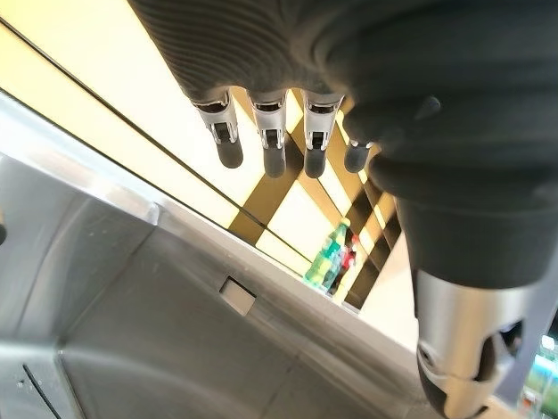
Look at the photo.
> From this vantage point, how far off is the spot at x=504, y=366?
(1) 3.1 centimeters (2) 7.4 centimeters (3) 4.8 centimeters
2
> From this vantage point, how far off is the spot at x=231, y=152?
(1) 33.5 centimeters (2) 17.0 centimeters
2
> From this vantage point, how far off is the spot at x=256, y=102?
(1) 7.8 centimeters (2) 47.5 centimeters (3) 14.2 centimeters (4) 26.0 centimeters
3
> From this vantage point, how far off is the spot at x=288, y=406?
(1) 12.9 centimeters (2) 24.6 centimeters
2
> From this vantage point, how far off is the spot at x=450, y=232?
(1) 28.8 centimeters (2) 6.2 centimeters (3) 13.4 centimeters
2
